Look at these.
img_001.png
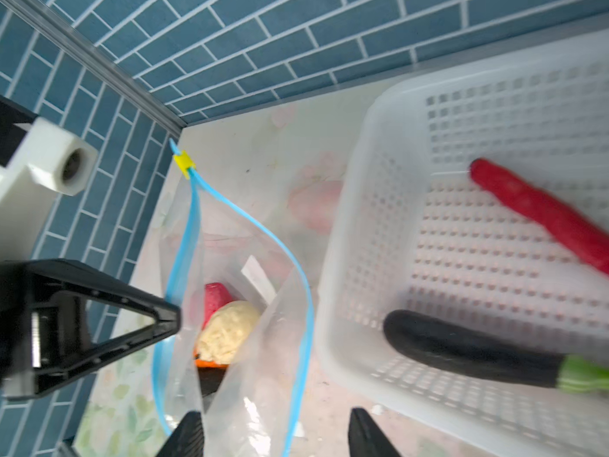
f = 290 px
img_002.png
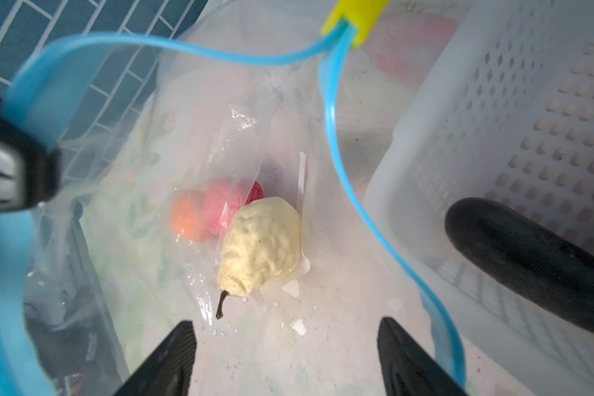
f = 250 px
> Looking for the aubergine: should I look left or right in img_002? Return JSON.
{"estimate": "right"}
